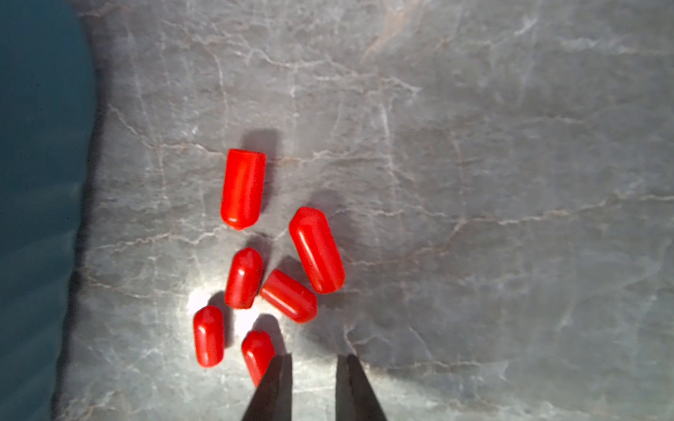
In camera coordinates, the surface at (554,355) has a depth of 10.5 centimetres.
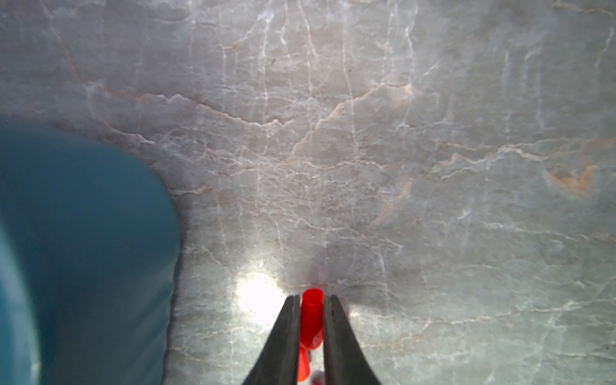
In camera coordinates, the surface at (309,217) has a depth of 10.5 centimetres.
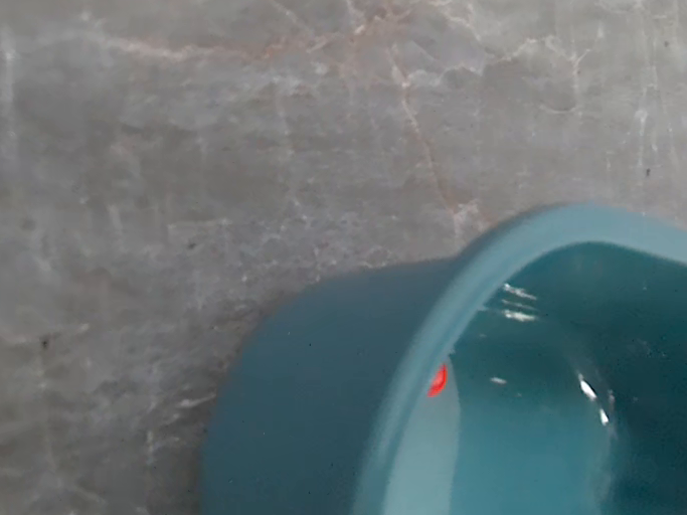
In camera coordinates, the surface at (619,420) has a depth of 19.7 centimetres.
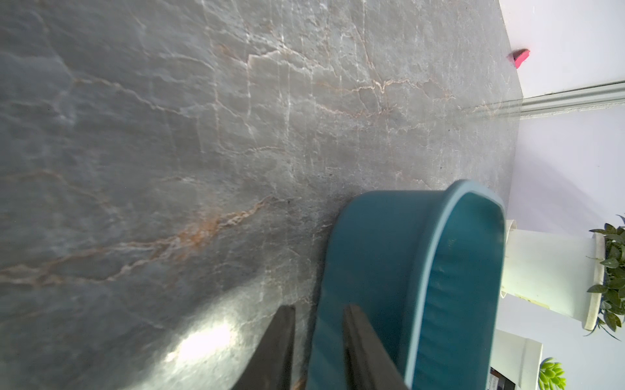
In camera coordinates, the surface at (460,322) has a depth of 18.5 centimetres.
